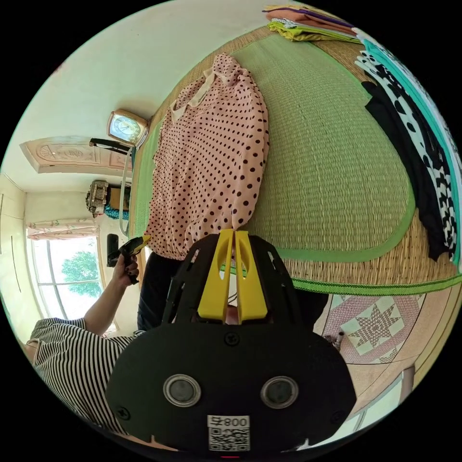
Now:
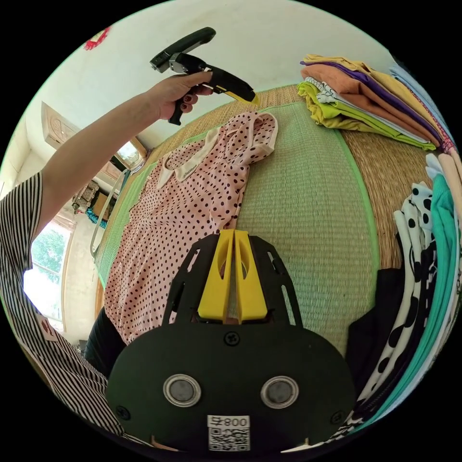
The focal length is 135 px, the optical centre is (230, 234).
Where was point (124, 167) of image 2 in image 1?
[128, 147]
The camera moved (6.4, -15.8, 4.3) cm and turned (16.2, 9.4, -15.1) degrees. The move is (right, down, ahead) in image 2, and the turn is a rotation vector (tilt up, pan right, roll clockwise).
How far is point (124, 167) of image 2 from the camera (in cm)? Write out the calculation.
Match in image 1: (128, 147)
Lens distortion: too large to triangulate
Depth by eye ≈ 83.9 cm
